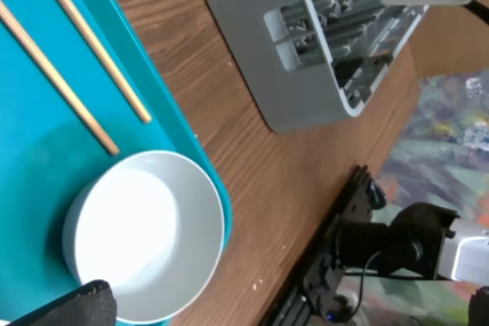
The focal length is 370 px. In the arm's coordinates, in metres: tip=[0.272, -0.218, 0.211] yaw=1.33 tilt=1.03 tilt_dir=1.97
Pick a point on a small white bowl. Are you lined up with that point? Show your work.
Small white bowl: pixel (144, 223)
Where the gripper would land if lowered straight down: (6, 238)
Gap right in the picture ≈ 0.092 m
Gap up in the picture ≈ 0.005 m
Picture right, in the arm's axes = (cos(yaw), sin(yaw)) = (cos(1.33), sin(1.33)) = (0.238, 0.971)
Picture up, in the arm's axes = (-sin(yaw), cos(yaw)) = (-0.971, 0.238)
Move = gap right * picture right + gap up * picture up = 0.092 * (0.238, 0.971) + 0.005 * (-0.971, 0.238) = (0.017, 0.091) m
Target = tip + move = (0.272, -0.218) + (0.017, 0.091) = (0.289, -0.127) m
Length of the move = sqrt(0.017^2 + 0.091^2) = 0.093 m
Lined up (within 0.02 m)? 0.093 >= 0.02, so no
